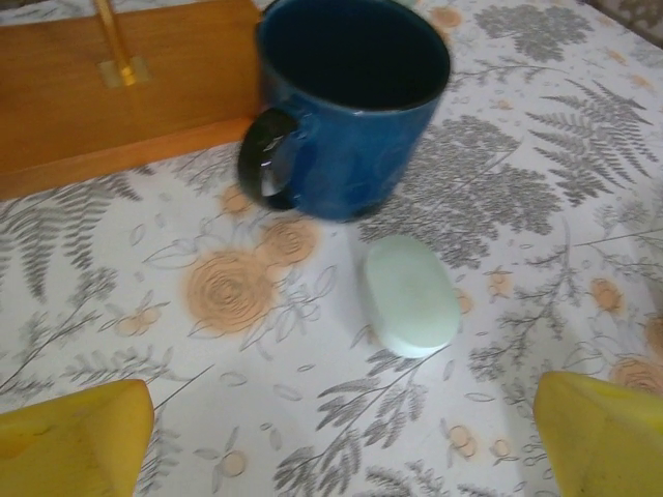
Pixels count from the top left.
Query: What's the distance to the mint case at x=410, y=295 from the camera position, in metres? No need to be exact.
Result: About 0.19 m
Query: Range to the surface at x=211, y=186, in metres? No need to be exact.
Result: About 0.23 m
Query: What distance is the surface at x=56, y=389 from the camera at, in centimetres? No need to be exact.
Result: About 17 cm
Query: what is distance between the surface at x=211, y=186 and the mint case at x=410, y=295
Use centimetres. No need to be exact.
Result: About 13 cm
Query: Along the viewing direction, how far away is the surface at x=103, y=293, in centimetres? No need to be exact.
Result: About 19 cm
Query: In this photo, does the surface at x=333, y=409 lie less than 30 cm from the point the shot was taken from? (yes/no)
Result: Yes
